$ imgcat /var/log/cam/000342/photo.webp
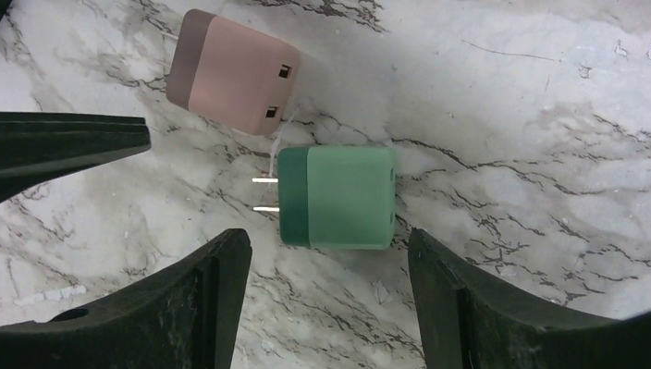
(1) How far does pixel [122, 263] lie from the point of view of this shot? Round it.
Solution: Around 23cm.
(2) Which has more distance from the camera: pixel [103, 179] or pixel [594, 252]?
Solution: Pixel [103, 179].
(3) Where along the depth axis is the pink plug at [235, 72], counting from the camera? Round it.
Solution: Around 16cm.
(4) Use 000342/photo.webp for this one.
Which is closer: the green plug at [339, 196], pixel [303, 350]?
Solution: The green plug at [339, 196].
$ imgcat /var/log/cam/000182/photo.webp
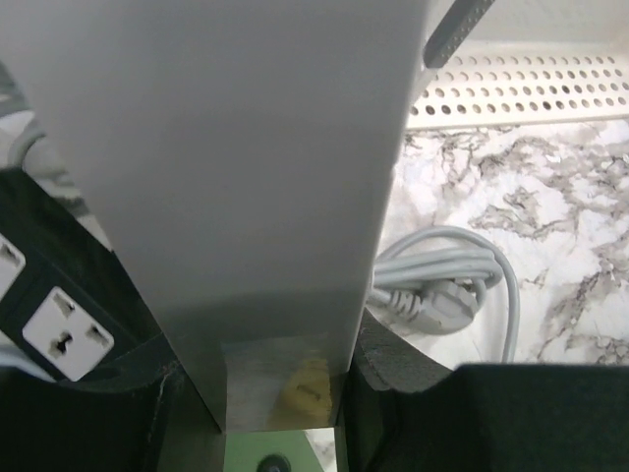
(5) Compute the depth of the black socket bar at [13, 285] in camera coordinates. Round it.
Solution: Around 18cm.
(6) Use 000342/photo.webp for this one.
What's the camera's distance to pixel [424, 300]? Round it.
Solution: Around 12cm.
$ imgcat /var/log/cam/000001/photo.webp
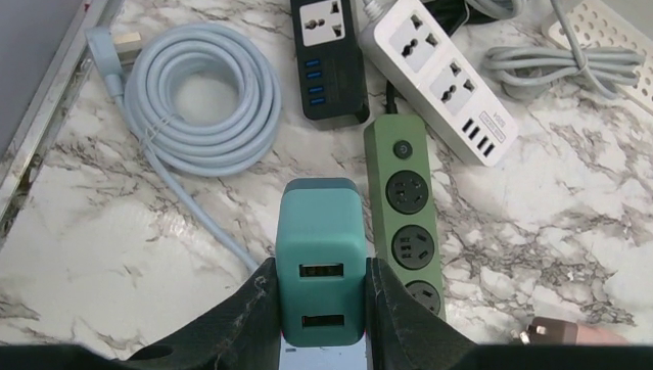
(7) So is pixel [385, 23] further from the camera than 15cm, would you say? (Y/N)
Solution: Y.
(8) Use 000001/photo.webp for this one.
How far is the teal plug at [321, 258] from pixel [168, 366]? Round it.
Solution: Around 7cm.
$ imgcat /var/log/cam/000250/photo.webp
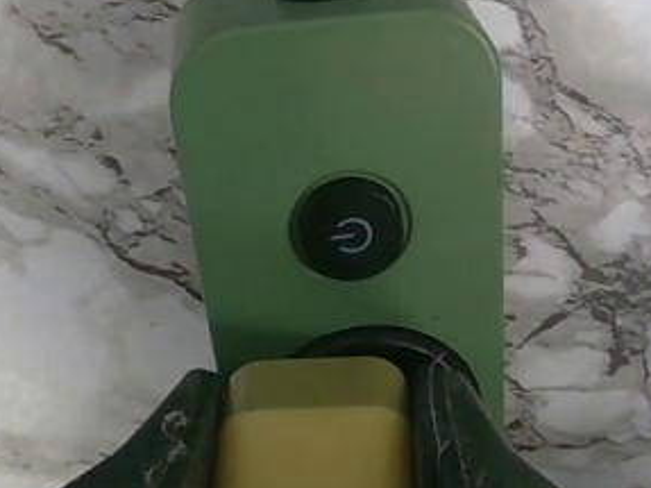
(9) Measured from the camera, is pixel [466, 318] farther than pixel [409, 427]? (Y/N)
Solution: Y.
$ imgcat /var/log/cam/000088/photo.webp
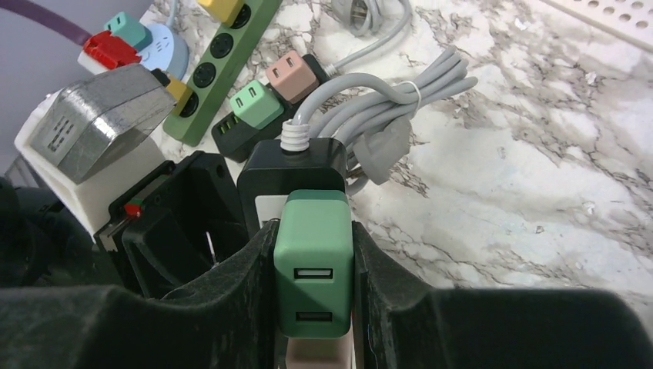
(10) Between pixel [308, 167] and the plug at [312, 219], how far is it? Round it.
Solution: Around 3cm.
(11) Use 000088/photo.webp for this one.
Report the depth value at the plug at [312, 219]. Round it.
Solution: Around 12cm.
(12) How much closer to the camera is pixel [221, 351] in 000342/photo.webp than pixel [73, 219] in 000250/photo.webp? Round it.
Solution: 10cm.
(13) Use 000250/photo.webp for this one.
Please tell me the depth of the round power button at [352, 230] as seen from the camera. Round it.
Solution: Around 14cm.
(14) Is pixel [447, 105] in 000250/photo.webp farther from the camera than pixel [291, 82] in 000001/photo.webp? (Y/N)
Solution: N.
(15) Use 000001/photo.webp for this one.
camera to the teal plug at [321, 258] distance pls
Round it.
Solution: Around 13cm.
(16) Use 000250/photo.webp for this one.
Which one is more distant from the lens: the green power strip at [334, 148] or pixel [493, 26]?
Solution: Pixel [493, 26].
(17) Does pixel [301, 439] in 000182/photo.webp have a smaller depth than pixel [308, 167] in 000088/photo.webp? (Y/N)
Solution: N.
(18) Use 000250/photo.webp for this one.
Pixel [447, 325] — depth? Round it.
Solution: Around 15cm.
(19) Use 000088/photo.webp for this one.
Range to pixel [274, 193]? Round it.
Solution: Around 15cm.
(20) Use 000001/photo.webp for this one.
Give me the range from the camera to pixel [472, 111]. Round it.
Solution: Around 37cm.
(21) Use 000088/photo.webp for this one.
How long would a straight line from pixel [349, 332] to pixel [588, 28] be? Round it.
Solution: Around 37cm.
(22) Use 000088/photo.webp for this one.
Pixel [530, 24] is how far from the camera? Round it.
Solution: Around 34cm.
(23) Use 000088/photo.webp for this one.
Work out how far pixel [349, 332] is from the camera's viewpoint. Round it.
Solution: Around 13cm.
